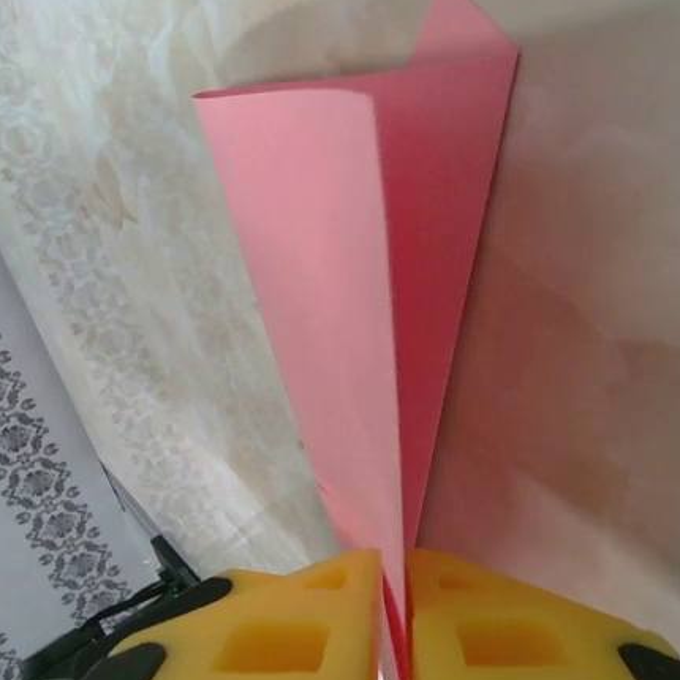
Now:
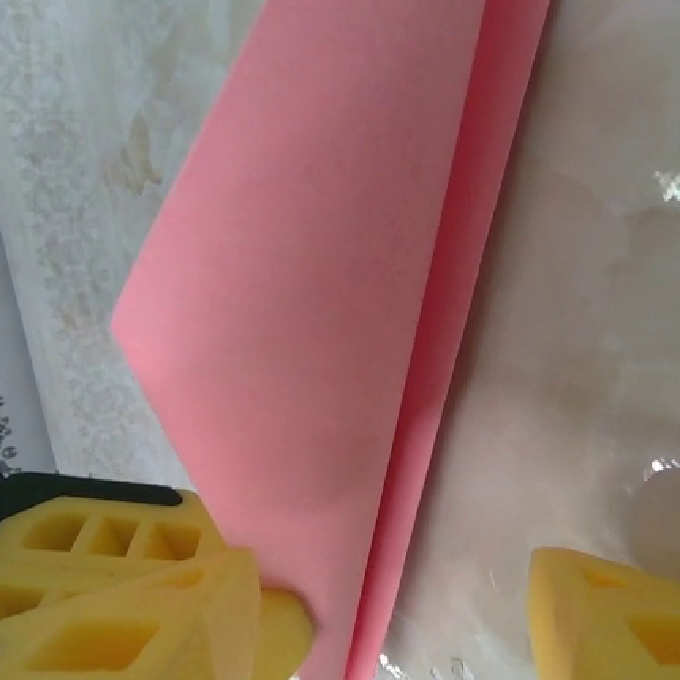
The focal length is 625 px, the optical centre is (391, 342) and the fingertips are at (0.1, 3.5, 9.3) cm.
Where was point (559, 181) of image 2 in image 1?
[545, 294]
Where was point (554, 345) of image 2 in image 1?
[559, 449]
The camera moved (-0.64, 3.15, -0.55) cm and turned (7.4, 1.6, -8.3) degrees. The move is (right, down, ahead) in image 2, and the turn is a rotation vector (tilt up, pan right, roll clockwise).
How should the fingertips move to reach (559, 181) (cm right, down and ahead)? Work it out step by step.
Same point in image 1: (545, 294)
Lens distortion: small
Corrected for the turn = (545, 294) rotated by (-7.4, -1.6, 8.3) degrees = (526, 396)
Shift in y = 396 - 181 = 215 px
Pixels from centre = 396 - 342 = 54 px
Depth = (focal length * move down - pixels from centre * move ahead) / shift = (625 * 3.15 - 54 * (-0.55)) / 215 = (1968.75 - (-29.7)) / 215 = 1998.45 / 215 = 9.3 cm
Right of the camera = (x - centre x) * depth / focal length = (559 - 391) * 9.3 / 625 = 2.5 cm
Down from the camera = (y - centre y) * depth / focal length = (181 - 342) * 9.3 / 625 = -2.4 cm
From the fingertips = (right, down, depth) - fingertips = (2.5, -2.4, 9.3) - (0.1, 3.5, 9.3) = (2.4, -5.9, 0.0) cm
Between the fingers? no
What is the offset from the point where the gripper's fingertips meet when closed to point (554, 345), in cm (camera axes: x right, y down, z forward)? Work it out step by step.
Same point in image 1: (559, 449)
Lens distortion: small
Corrected for the turn = (559, 449) rotated by (-7.4, -1.6, 8.3) degrees = (522, 556)
Shift in y = 556 - 345 = 211 px
Pixels from centre = 556 - 342 = 214 px
Depth = (focal length * move down - pixels from centre * move ahead) / shift = (625 * 3.15 - 214 * (-0.55)) / 211 = (1968.75 - (-117.7)) / 211 = 2086.45 / 211 = 9.9 cm
Right of the camera = (x - centre x) * depth / focal length = (554 - 391) * 9.9 / 625 = 2.6 cm
Down from the camera = (y - centre y) * depth / focal length = (345 - 342) * 9.9 / 625 = 0.0 cm
From the fingertips = (right, down, depth) - fingertips = (2.6, 0.0, 9.9) - (0.1, 3.5, 9.3) = (2.5, -3.5, 0.6) cm
Between the fingers? no
